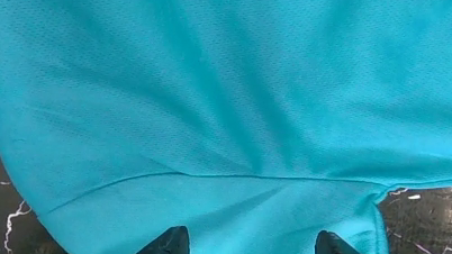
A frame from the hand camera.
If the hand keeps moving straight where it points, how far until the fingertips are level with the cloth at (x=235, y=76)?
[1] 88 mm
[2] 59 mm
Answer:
1
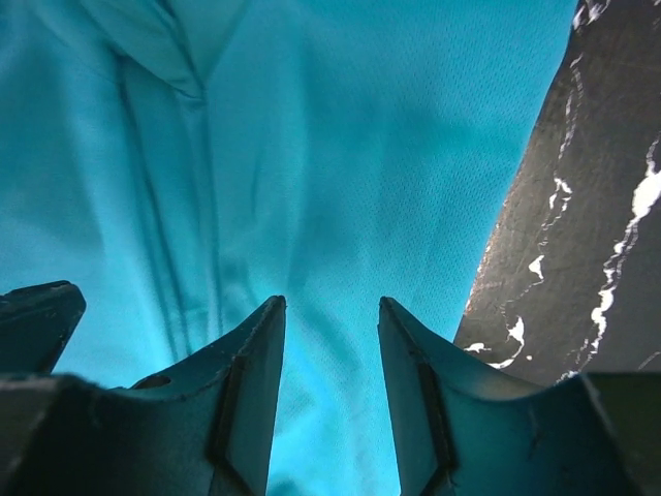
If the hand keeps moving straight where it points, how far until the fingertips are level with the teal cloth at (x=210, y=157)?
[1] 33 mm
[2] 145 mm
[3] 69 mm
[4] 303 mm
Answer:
1
